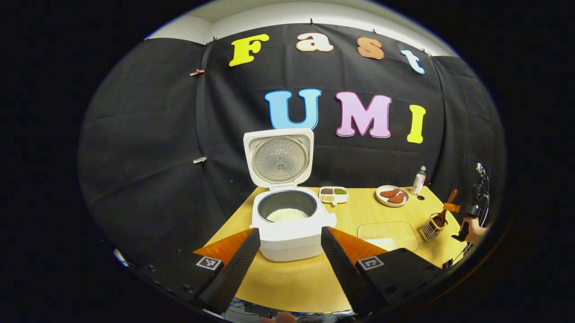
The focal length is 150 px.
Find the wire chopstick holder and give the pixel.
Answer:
(431, 226)

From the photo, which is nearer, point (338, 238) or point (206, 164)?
point (338, 238)

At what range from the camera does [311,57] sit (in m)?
0.606

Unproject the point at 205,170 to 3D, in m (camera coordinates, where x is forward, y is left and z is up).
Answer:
(0.919, 0.603, -0.046)

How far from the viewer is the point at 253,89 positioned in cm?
73.4

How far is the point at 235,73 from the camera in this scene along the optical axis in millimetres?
693

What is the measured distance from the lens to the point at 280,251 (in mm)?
303

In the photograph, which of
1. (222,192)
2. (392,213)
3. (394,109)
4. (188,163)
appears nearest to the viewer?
(392,213)

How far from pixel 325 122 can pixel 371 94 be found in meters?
0.349

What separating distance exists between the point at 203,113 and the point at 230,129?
25.9cm

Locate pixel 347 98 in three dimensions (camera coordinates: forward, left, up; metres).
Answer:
(0.675, -0.327, 0.424)

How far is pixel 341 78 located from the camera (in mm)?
636

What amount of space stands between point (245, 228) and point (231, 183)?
0.580m

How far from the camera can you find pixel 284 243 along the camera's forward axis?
11.31 inches

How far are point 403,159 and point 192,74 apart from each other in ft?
5.063

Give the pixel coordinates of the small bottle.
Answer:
(418, 179)

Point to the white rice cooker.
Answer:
(289, 224)

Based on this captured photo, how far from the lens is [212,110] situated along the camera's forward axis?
2.640 ft

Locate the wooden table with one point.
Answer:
(296, 282)

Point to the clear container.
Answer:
(387,233)

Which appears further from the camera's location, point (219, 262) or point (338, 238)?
point (338, 238)

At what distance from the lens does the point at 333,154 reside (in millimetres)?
820
